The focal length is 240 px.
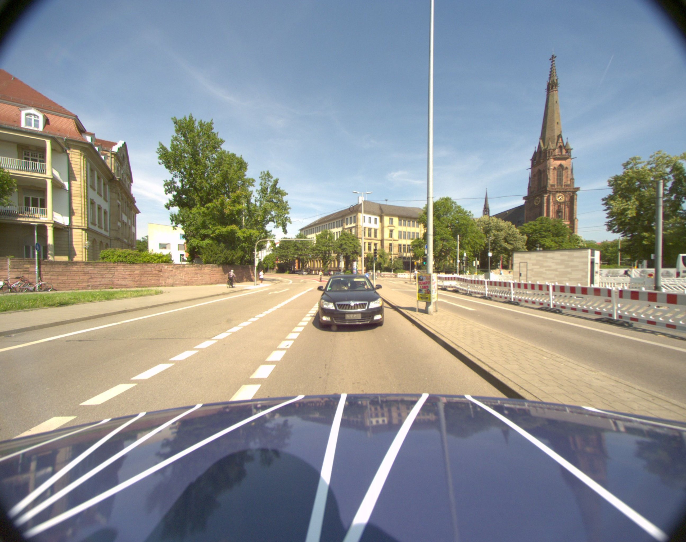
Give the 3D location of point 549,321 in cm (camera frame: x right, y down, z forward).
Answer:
(675, 159, 794)

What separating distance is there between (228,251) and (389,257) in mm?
48473

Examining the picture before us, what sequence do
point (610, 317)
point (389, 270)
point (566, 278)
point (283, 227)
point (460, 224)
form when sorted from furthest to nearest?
point (389, 270) → point (460, 224) → point (283, 227) → point (566, 278) → point (610, 317)

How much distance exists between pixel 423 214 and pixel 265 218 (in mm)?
48492

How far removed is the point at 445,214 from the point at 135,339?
67939 mm

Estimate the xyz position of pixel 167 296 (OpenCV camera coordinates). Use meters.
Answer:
(-11.58, 1.47, 15.82)

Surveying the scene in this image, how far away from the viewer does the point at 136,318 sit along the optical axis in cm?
937

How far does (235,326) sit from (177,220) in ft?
102

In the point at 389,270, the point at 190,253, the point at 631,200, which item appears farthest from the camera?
the point at 389,270

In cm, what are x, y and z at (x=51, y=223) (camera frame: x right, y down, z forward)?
(-2828, -482, 2328)

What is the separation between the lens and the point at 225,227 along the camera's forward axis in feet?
96.8

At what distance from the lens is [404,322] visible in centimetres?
755

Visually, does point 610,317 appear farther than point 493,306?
No

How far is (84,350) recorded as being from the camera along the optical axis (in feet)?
18.1

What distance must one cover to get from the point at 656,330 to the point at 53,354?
14.6 metres

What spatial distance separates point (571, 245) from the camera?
7258 cm

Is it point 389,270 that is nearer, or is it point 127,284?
point 127,284

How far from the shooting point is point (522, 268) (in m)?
16.3

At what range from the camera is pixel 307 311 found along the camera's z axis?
10.2 meters

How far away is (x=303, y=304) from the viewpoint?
12495 mm

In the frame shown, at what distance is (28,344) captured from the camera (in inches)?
239

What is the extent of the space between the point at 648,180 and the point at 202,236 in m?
70.5

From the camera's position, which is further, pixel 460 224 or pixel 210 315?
pixel 460 224
